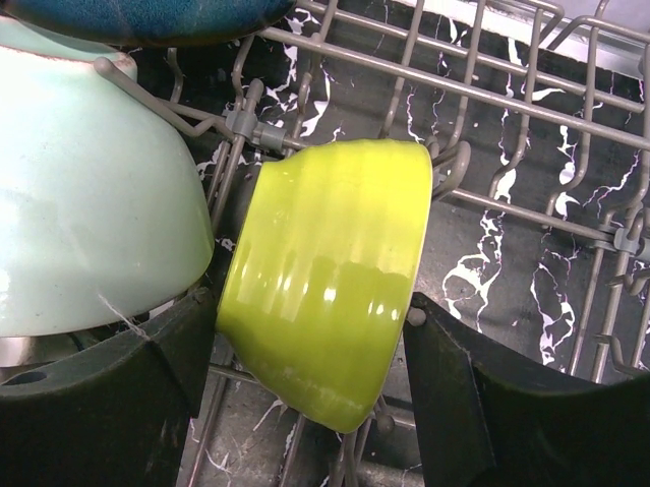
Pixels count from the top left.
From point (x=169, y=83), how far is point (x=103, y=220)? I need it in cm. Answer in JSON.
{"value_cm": 12.4}
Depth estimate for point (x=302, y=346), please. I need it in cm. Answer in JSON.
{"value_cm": 12.4}
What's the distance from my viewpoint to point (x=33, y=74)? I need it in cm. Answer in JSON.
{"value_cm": 11.5}
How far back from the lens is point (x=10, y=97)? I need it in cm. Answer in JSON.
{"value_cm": 11.3}
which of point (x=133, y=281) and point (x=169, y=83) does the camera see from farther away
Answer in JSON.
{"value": "point (x=169, y=83)"}
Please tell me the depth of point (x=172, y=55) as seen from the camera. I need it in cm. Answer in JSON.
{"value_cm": 19.1}
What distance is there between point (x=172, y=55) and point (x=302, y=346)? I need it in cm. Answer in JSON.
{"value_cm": 14.2}
